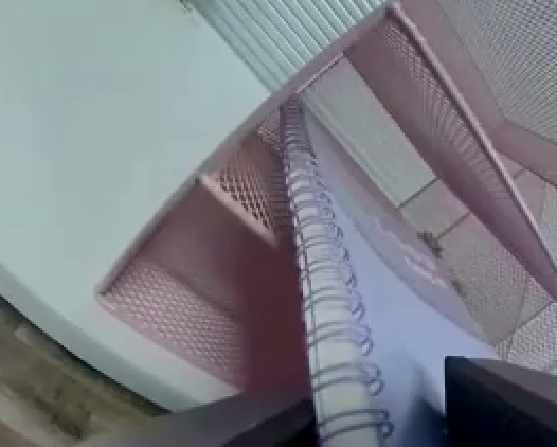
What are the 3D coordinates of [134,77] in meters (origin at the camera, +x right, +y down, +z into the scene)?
(-0.140, -0.129, 0.292)

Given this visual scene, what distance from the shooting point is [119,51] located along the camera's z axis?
29.1cm

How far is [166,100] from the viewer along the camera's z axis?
1.044 feet

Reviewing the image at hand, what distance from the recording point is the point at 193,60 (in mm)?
431

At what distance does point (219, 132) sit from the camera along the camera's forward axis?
0.378 meters

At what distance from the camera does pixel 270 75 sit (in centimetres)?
64.2

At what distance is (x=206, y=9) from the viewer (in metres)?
0.599

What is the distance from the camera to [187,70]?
39.5 centimetres

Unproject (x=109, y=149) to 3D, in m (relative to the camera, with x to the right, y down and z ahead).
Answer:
(-0.117, -0.047, 0.221)

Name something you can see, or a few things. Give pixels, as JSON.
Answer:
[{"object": "wire spiral", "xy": [342, 371]}]

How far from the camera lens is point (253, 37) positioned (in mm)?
612
